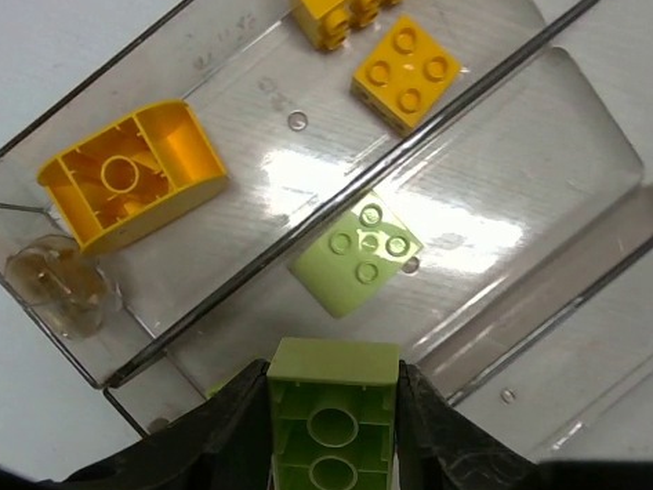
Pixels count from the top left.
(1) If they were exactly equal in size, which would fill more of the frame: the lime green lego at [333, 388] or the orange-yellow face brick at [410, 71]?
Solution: The lime green lego
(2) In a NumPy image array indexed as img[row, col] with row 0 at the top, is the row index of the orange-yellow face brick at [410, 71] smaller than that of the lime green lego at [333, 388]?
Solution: Yes
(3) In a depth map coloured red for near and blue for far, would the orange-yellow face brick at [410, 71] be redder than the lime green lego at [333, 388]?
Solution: No
